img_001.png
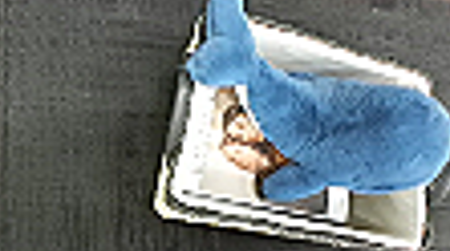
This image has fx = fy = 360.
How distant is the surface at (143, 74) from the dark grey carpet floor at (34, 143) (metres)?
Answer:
0.199 m
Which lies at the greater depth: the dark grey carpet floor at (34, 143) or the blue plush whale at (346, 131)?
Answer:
the dark grey carpet floor
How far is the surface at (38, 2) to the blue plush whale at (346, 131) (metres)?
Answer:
0.515 m
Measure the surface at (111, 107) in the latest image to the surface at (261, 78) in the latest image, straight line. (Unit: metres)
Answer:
0.272 m
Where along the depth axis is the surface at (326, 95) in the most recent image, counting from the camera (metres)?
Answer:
0.488 m
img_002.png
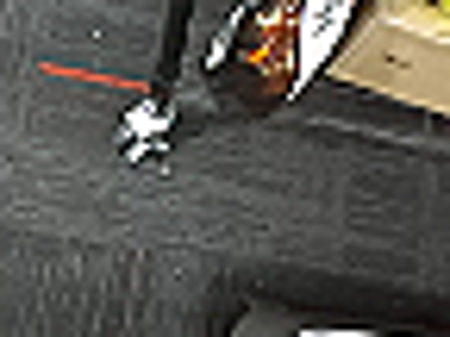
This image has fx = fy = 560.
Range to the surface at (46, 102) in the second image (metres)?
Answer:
0.792 m
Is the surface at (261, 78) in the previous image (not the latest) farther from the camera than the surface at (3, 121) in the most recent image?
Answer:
nope
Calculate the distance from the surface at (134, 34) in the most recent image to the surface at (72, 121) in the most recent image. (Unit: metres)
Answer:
0.165 m
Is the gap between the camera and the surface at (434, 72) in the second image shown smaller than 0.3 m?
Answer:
nope
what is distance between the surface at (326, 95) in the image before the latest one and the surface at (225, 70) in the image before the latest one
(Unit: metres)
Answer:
0.164 m
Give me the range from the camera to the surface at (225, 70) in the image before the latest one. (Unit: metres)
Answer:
0.398 m
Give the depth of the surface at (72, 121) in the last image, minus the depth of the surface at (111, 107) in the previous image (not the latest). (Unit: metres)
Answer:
0.191 m
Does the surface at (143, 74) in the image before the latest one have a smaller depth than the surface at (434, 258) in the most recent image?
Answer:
yep
